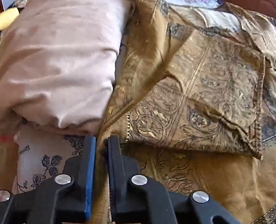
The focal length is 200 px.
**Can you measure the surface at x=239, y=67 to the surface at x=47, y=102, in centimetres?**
The distance is about 21.8 cm.

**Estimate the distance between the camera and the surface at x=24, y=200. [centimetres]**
Depth: 6.4 cm.

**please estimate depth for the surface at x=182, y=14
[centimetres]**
Roughly 29.3 cm.

